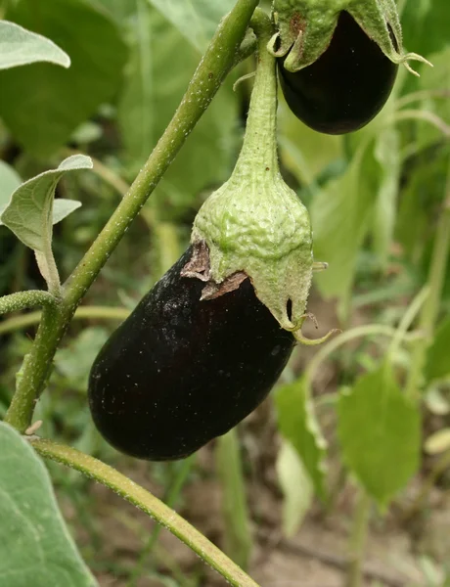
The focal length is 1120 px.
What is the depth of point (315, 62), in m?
0.454
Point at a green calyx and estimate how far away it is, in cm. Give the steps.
Location: (258, 213)
Opposite edges: (258, 11), (285, 328)
Size in the image = √((285 - 258)² + (328 - 11)²) = 318 px
True size ≈ 13.2 cm
Depth = focal length × true size / size in the image = 1120 × 13.2 / 318 = 46.5 cm
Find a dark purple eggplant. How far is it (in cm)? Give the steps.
Location: (185, 367)
Opposite edges: (101, 433), (263, 306)
Size in the image = √((263 - 101)² + (433 - 306)²) = 206 px
True size ≈ 8.9 cm
Depth = focal length × true size / size in the image = 1120 × 8.9 / 206 = 48.4 cm
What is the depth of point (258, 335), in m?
0.468
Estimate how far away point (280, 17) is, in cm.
44.9
